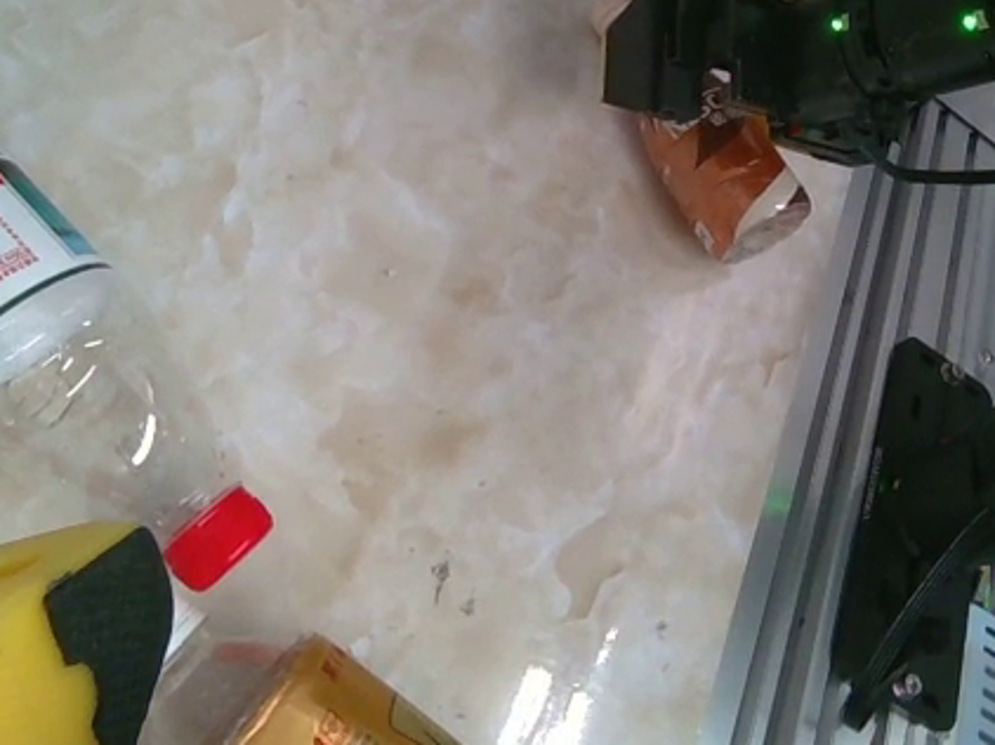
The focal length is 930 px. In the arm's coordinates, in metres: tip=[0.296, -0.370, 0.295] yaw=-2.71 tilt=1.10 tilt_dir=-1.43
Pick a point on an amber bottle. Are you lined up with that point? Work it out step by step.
Amber bottle: pixel (328, 739)
Where the gripper would land if lowered vertically: (240, 729)
Error right in the picture ≈ 0.025 m
Error up in the picture ≈ -0.001 m
Picture right, in the arm's axes = (cos(yaw), sin(yaw)) = (cos(-2.71), sin(-2.71)) = (-0.908, -0.418)
Picture up, in the arm's axes = (-sin(yaw), cos(yaw)) = (0.418, -0.908)
Move = error right × picture right + error up × picture up = 0.025 × (-0.908, -0.418) + (-0.001) × (0.418, -0.908) = (-0.023, -0.010) m
Goal = tip + move = (0.296, -0.370) + (-0.023, -0.010) = (0.273, -0.380) m
Length of the move = √((-0.023)² + (-0.010)²) = 0.025 m
Lined up (within 0.02 m)? 0.025 ≥ 0.02, so no
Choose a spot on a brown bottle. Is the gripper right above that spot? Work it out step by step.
Brown bottle: pixel (734, 180)
Where the gripper would land if lowered vertically: (240, 729)
Error right in the picture ≈ 0.180 m
Error up in the picture ≈ 0.248 m
Picture right, in the arm's axes = (cos(yaw), sin(yaw)) = (cos(-2.71), sin(-2.71)) = (-0.908, -0.418)
Picture up, in the arm's axes = (-sin(yaw), cos(yaw)) = (0.418, -0.908)
Move = error right × picture right + error up × picture up = 0.180 × (-0.908, -0.418) + 0.248 × (0.418, -0.908) = (-0.060, -0.300) m
Goal = tip + move = (0.296, -0.370) + (-0.060, -0.300) = (0.236, -0.670) m
Length of the move = √((-0.060)² + (-0.300)²) = 0.306 m
Lined up (within 0.02 m)? 0.306 ≥ 0.02, so no
